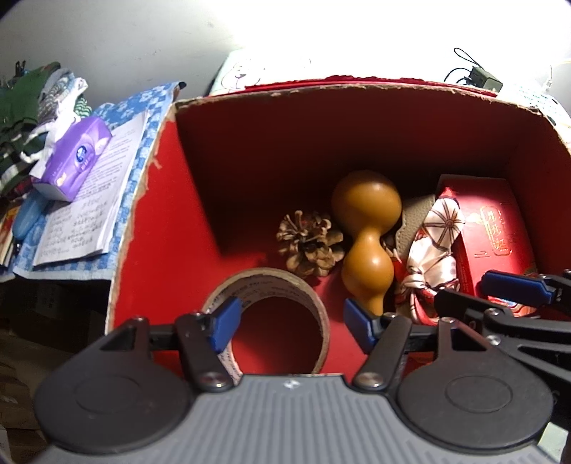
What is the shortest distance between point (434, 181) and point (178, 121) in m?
0.213

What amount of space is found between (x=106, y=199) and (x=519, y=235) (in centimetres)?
48.2

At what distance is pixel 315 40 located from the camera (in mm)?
445

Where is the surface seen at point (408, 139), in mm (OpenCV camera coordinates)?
(85, -74, 178)

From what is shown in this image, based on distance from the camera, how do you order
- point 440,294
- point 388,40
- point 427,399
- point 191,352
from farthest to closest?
point 388,40 → point 440,294 → point 191,352 → point 427,399

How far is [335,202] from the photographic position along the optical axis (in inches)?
7.96

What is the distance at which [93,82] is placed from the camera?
0.444 m

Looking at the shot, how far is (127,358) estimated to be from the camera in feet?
0.198

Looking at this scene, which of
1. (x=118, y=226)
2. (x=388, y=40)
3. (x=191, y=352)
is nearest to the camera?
(x=191, y=352)

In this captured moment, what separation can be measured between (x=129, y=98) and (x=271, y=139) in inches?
19.09

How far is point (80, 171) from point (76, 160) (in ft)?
0.071

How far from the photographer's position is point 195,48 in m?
0.444

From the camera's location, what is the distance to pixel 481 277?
161 millimetres

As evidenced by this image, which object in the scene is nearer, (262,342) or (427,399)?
(427,399)

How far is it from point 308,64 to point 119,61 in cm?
45.7

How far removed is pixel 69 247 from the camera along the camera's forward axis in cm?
27.4

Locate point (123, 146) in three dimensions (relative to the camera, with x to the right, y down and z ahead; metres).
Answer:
(-0.288, -0.154, 0.360)

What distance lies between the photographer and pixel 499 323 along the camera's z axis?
8.2cm

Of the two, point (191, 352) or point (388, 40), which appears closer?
point (191, 352)

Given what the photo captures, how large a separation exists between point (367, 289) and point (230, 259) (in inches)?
4.77

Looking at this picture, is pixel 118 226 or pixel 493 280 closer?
pixel 493 280

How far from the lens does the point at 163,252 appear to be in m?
0.134

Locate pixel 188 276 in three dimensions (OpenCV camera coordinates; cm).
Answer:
(-7.1, 2.5, 16.5)
